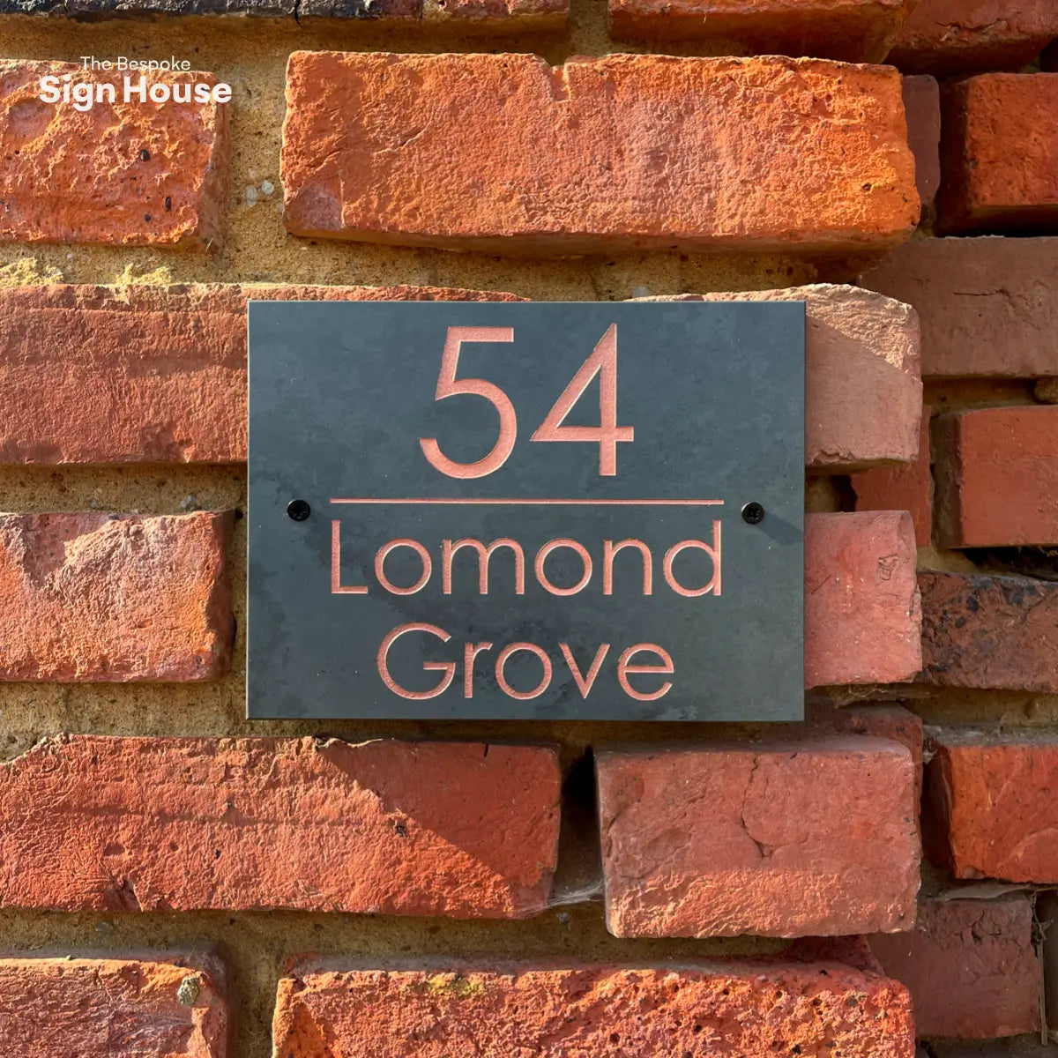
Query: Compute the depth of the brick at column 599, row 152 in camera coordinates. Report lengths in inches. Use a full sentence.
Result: In this image, the depth of the brick at column 599, row 152 is roughly 19.1 in.
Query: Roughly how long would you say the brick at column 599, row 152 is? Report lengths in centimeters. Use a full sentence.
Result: In the real world, the longest dimension of the brick at column 599, row 152 is about 22.3 cm.
